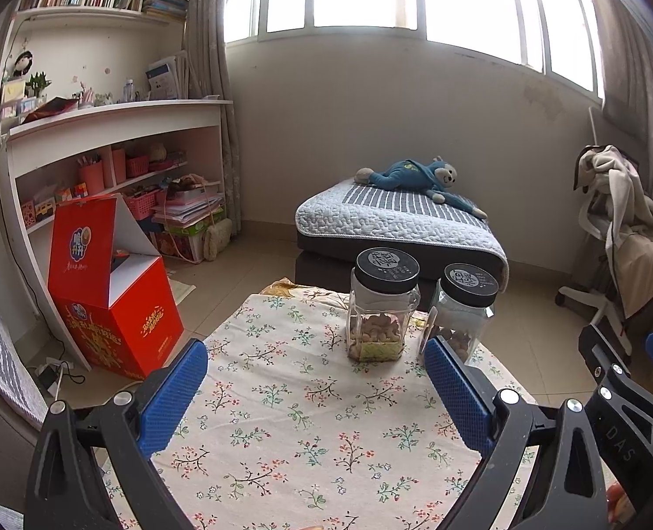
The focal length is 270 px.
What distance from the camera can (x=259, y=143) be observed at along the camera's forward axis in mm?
1197

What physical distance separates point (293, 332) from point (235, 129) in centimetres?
109.9

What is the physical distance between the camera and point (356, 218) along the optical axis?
0.672m

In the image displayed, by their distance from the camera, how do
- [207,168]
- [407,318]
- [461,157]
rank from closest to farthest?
[407,318] → [461,157] → [207,168]

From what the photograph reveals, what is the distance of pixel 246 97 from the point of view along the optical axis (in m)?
1.094

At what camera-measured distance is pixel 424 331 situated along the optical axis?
0.414 meters

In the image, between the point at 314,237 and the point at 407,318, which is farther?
the point at 314,237

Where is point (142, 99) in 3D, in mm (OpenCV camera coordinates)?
(-853, -786, 866)

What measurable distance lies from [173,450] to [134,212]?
1079 millimetres

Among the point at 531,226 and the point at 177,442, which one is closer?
the point at 177,442

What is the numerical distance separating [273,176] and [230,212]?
0.933ft

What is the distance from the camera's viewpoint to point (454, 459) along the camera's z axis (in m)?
0.257

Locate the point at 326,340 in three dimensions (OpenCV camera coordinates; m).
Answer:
(0.001, 0.130, 0.452)

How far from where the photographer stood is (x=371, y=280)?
0.346 metres

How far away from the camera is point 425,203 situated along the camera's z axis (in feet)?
2.549

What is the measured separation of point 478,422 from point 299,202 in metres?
1.301

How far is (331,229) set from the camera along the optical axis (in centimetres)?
67.9

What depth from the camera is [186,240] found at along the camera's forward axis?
110.6 cm

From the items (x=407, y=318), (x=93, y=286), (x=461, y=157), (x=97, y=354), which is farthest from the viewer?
(x=461, y=157)

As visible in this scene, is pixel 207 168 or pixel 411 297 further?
pixel 207 168

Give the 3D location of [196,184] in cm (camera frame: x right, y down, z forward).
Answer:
(-56.3, -35.2, 104.8)

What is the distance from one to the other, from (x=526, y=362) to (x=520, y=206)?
726 millimetres

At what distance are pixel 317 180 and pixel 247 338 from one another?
94.3 centimetres
